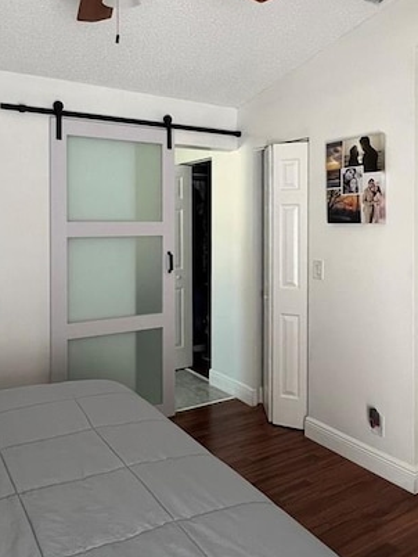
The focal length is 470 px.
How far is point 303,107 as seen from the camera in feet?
10.5

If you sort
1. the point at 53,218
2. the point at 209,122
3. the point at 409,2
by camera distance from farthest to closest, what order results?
the point at 209,122, the point at 53,218, the point at 409,2

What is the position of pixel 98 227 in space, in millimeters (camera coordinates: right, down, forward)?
(-773, -377, 3233)

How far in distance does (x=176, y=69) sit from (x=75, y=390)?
6.98 ft

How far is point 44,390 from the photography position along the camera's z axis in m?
2.21

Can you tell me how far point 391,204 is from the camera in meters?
2.70

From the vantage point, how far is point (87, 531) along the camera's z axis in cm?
123

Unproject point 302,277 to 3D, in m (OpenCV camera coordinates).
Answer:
(0.66, -0.03, 3.36)

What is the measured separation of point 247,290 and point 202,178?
53.3 inches

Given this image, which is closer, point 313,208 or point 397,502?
point 397,502

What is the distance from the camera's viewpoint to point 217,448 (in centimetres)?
330

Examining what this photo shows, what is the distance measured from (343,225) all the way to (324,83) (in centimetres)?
96

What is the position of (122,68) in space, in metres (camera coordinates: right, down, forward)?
(-0.57, -1.39, 2.92)

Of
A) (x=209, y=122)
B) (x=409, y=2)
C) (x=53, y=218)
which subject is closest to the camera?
(x=409, y=2)

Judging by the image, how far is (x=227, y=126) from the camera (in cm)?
381

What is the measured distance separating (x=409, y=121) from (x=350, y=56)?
2.08 ft

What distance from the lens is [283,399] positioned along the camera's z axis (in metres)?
3.56

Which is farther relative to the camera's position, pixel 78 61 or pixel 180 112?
pixel 180 112

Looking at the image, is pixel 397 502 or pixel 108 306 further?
pixel 108 306

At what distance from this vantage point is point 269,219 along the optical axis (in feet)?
11.3

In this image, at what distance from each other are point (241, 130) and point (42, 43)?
5.83ft

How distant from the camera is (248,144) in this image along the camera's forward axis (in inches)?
148

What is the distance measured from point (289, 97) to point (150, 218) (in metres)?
1.36
